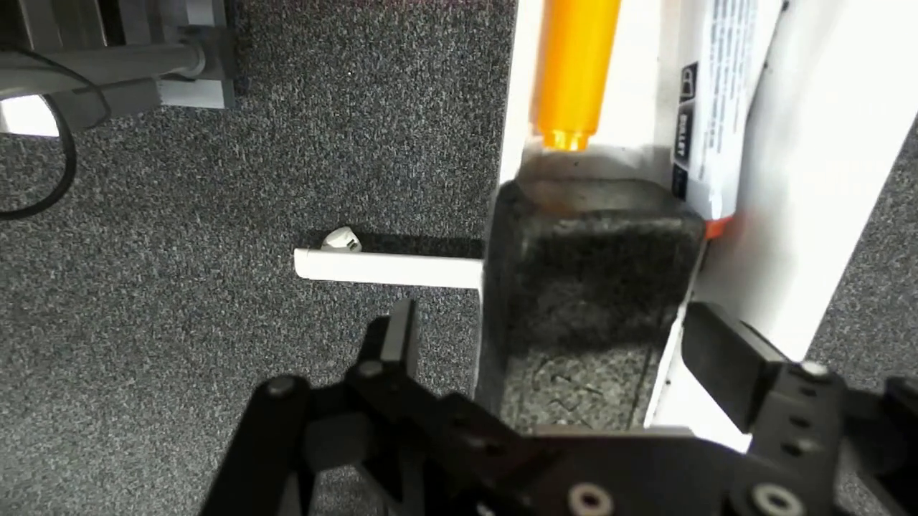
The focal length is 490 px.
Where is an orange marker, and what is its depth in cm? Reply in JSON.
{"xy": [577, 64], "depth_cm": 12.4}
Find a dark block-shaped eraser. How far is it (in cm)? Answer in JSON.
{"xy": [595, 287], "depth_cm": 12.9}
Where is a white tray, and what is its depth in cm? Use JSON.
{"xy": [803, 237], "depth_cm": 13.5}
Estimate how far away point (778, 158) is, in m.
0.130
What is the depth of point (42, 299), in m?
1.077
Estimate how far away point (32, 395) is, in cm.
119.5
